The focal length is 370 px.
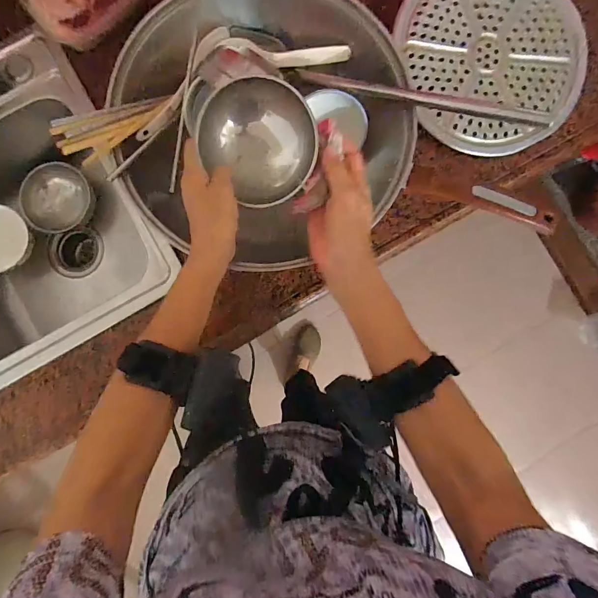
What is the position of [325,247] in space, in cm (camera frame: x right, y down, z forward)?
(2.3, -5.2, 35.9)

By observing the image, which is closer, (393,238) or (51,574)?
(51,574)

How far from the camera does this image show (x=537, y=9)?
0.503 m

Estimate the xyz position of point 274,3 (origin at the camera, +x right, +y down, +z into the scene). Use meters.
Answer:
(-0.032, -0.365, 0.430)

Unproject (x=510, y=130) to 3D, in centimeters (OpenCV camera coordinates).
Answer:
(28.5, -23.4, 51.3)

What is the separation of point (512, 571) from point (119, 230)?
0.697 metres

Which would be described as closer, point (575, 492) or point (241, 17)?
point (241, 17)

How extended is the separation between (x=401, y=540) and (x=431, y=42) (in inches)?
23.37

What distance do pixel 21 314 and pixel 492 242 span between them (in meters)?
1.454

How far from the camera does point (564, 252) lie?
1190 millimetres

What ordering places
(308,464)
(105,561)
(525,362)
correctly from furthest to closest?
(525,362)
(308,464)
(105,561)

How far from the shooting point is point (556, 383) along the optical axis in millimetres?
1406

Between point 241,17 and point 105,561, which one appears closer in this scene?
point 105,561

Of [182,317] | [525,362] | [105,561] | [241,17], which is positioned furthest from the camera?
[525,362]

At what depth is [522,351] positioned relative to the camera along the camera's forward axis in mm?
1479

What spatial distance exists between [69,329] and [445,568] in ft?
1.636

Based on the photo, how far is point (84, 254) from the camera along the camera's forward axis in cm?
71.2

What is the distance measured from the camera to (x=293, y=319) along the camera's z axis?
124.1 centimetres

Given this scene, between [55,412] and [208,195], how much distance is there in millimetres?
384

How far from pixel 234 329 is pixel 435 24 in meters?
0.493

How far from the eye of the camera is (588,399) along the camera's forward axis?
4.351 feet

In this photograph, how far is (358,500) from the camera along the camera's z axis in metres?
0.370

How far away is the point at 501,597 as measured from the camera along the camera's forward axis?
0.782ft
